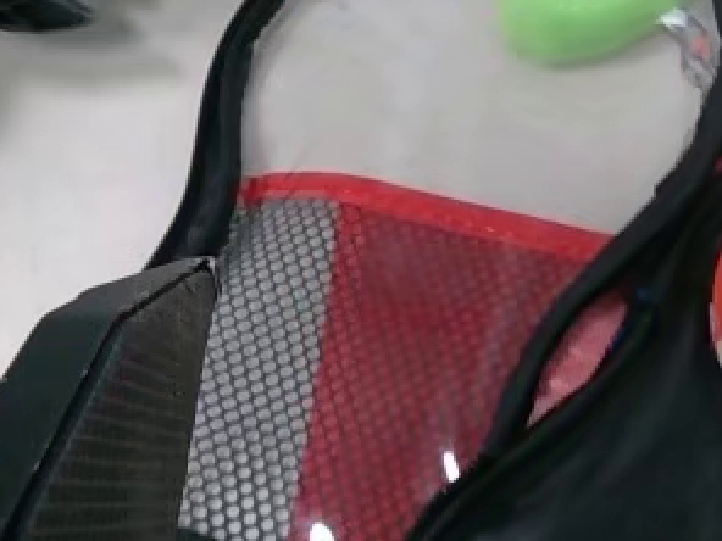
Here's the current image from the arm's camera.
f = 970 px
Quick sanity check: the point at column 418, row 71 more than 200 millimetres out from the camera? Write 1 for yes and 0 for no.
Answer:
1
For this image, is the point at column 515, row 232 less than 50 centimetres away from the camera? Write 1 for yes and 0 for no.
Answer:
1
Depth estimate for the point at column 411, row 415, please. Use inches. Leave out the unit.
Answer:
10.1
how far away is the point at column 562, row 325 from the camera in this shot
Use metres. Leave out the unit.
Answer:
0.253
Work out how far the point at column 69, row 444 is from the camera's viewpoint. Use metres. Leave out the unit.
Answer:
0.070
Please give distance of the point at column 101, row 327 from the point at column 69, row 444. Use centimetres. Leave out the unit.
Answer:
1.3
